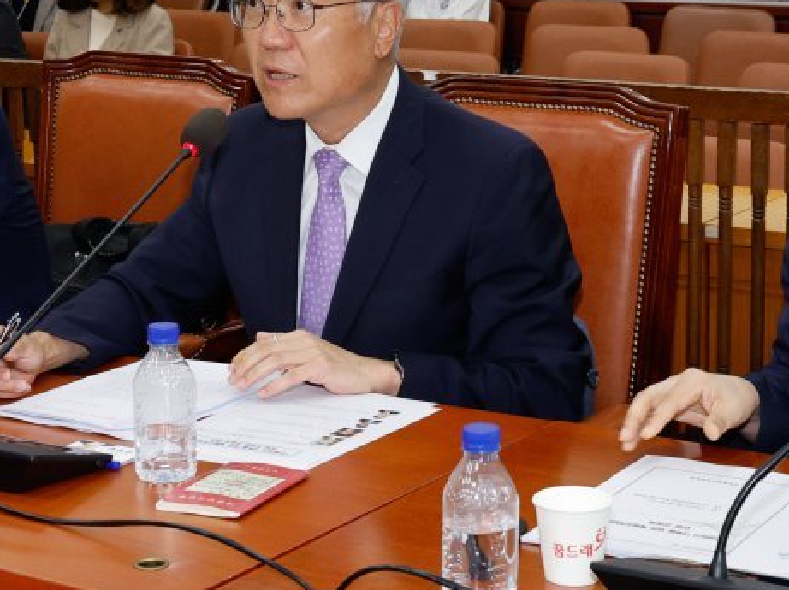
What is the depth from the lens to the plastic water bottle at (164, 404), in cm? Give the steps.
Opposite edges: (165, 321), (164, 487)
Real size across the view ≈ 17.1 cm
Size in the image = √((165 - 164)² + (487 - 321)²) = 166 px
Focal length ≈ 1860 px
Distance from the camera = focal length · real size / size in the image = 1860 · 17.1 / 166 = 191.6 cm
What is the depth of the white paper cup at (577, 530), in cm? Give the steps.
Opposite edges: (571, 485), (571, 587)
Real size across the view ≈ 8.2 cm
Size in the image = 587 - 485 = 102 px
Distance from the camera = focal length · real size / size in the image = 1860 · 8.2 / 102 = 149.5 cm
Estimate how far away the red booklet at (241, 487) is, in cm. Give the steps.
Opposite edges: (156, 508), (307, 474)
Real size across the view ≈ 14.6 cm
Size in the image = √((307 - 156)² + (508 - 474)²) = 155 px
Distance from the camera = focal length · real size / size in the image = 1860 · 14.6 / 155 = 175.2 cm
